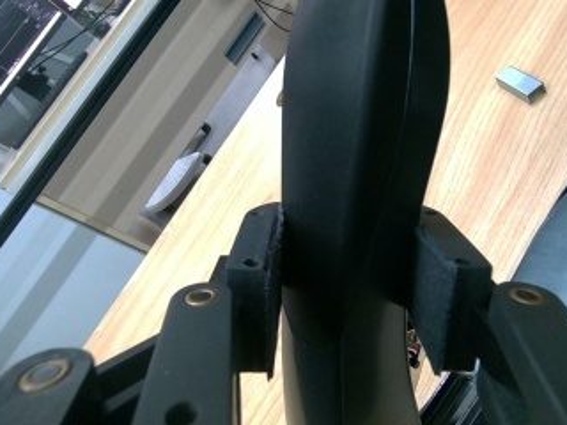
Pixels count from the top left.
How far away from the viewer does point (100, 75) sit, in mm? 1104 mm
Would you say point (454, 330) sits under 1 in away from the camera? no
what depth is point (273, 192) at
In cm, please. 42.0 cm
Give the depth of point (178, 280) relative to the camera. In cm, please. 46.6 cm
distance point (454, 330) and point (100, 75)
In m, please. 1.238 m
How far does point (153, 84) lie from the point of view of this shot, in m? 1.422 m
